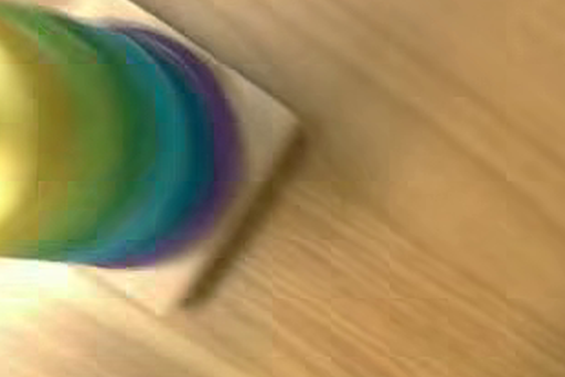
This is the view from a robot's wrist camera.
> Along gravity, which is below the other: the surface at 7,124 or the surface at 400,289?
The surface at 400,289
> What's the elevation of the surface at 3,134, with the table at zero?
About 13.8cm
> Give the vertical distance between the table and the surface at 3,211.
About 13.7cm
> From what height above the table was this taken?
About 26.5cm
